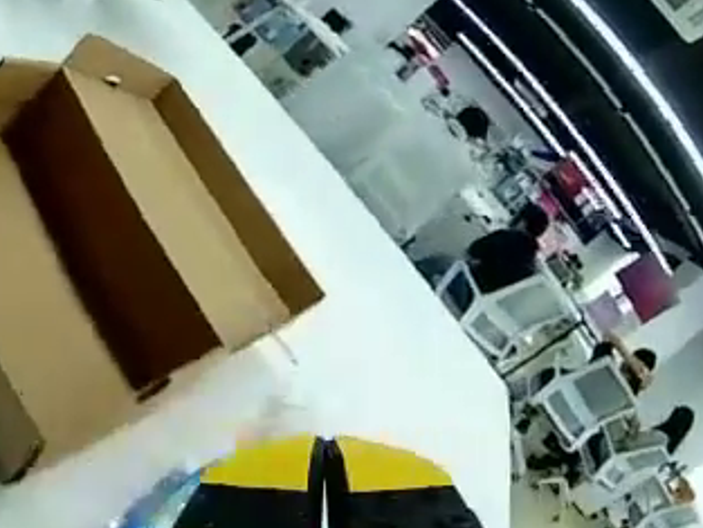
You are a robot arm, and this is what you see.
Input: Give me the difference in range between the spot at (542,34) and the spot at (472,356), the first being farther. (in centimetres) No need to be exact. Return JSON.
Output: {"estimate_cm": 346}
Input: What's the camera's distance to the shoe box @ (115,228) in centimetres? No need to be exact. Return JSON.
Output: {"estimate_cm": 33}
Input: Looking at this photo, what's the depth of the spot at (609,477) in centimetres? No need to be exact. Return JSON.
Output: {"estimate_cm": 270}
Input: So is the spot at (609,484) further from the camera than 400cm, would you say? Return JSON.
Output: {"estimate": false}
